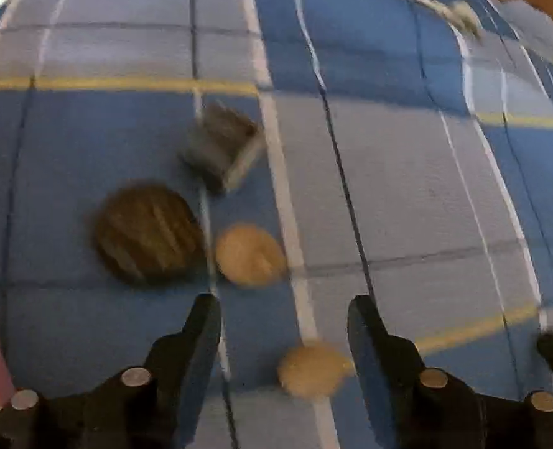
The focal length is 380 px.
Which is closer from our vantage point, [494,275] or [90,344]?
[90,344]

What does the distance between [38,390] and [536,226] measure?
32.2cm

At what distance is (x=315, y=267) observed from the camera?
180 mm

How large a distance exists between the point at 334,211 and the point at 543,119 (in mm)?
231

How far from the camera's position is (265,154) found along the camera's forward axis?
196 millimetres

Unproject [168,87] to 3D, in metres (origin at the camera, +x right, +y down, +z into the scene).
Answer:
(-0.059, -0.074, 0.192)

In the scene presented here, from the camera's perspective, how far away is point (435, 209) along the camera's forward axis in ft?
0.708

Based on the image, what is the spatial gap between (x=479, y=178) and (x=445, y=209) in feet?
0.162

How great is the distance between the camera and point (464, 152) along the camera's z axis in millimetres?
244

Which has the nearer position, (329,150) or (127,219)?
(127,219)

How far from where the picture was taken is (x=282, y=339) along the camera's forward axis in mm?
162

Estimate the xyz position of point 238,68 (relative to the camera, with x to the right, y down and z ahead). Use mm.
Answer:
(-23, -92, 211)

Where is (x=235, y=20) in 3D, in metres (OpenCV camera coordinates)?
(-0.028, -0.134, 0.225)

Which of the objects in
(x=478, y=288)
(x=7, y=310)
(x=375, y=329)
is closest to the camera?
(x=375, y=329)

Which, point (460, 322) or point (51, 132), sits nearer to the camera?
point (51, 132)

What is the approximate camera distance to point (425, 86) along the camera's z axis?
10.12 inches

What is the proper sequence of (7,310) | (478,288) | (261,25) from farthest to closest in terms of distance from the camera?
(261,25) → (478,288) → (7,310)

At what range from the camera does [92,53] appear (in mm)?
185

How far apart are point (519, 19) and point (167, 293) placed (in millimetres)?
537

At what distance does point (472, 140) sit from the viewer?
0.252m

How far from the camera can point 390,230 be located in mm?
201

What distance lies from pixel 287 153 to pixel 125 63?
0.106 meters

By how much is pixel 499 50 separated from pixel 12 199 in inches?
17.29
